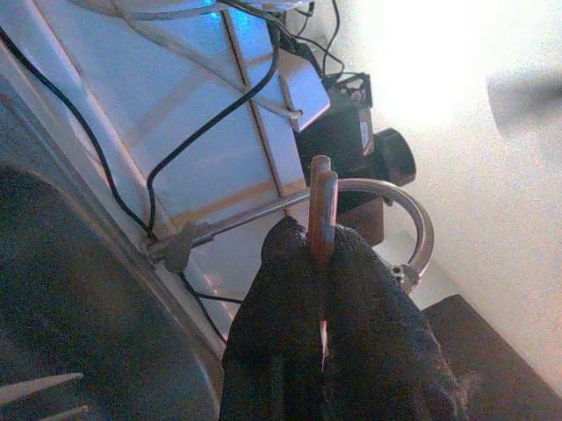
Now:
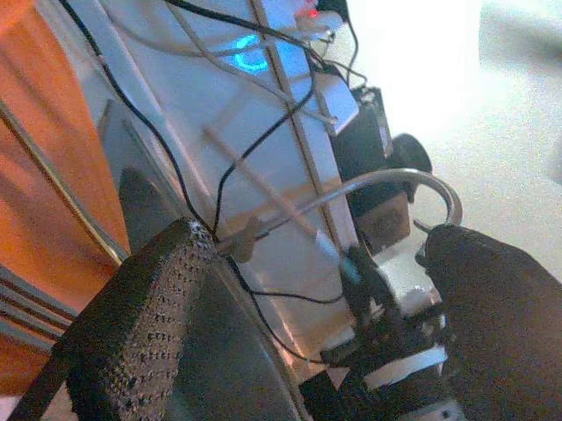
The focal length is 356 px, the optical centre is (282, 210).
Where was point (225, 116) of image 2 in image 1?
[165, 96]
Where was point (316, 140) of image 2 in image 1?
[278, 134]
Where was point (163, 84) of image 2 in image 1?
[83, 49]
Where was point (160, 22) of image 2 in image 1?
out of view
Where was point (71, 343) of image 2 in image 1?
on the gripper
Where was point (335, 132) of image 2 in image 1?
[300, 128]
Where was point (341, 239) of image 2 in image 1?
hidden
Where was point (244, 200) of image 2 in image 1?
[189, 195]
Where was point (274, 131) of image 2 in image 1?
[226, 119]
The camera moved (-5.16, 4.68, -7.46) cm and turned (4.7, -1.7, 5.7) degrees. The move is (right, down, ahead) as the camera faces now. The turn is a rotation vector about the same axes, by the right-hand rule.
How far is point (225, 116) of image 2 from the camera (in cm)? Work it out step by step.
Same point in image 1: (165, 96)
Lens distortion: small
Without the rotation = (165, 96) rotated by (-4.7, 1.7, -5.7) degrees = (170, 139)
Shift in x = 170 − 225 = -55 px
Pixels from centre = 170 − 282 = -112 px
Depth = (focal length × move right − pixels from centre × move ahead) / shift = (356 × (-5.16) − (-112) × (-7.46)) / (-55) = (-1836.96 − 835.52) / (-55) = -2672.48 / (-55) = 48.6 cm
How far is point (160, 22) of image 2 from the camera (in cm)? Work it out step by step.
Same point in image 1: out of view, so can't triangulate
Estimated depth ≈ 40.0 cm
